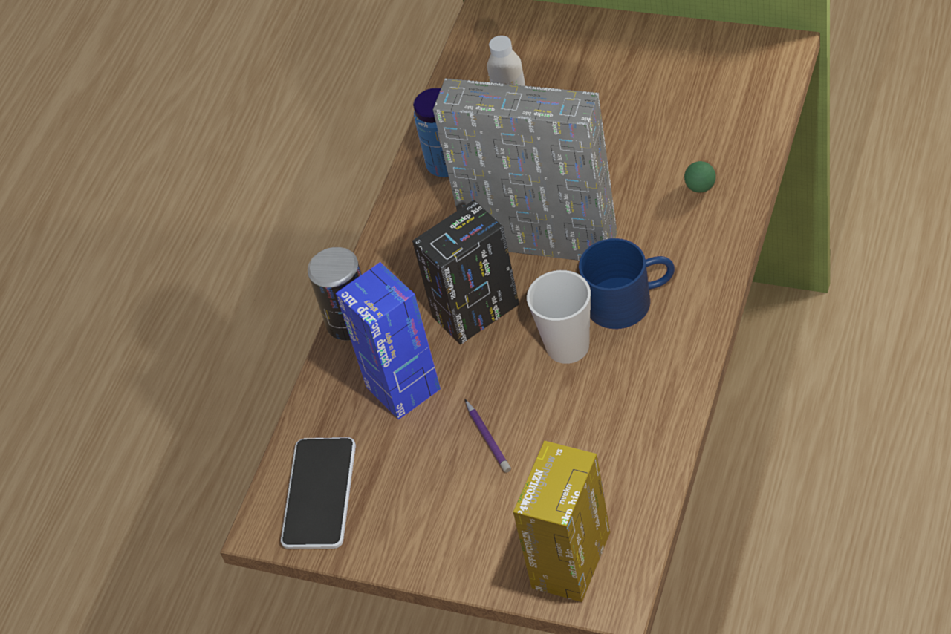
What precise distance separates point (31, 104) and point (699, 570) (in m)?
1.694

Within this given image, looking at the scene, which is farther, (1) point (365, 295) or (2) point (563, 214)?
(2) point (563, 214)

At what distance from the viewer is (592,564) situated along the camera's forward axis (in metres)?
2.251

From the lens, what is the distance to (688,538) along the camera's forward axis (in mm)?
2973

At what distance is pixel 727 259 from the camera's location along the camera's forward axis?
2.526 metres

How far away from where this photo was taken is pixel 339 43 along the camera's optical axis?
3771 millimetres

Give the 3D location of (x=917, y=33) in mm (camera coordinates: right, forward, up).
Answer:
(820, 3559, 525)

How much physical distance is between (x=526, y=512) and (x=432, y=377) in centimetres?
35.6

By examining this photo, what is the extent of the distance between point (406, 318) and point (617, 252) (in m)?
0.324

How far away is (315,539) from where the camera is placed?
2.342 m

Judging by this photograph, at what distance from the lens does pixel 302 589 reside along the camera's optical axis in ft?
9.905

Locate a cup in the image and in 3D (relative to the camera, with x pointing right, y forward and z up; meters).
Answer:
[562, 314], at (0.111, 2.470, 0.003)

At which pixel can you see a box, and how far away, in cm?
(562,520), 211.5 cm

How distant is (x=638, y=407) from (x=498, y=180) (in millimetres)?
344

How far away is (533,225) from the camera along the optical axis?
2.526 meters

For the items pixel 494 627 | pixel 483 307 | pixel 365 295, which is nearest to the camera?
pixel 365 295

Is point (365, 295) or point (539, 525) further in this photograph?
point (365, 295)

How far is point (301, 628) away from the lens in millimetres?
2976

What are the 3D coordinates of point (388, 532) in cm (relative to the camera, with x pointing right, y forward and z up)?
(-10.6, 234.3, -26.3)
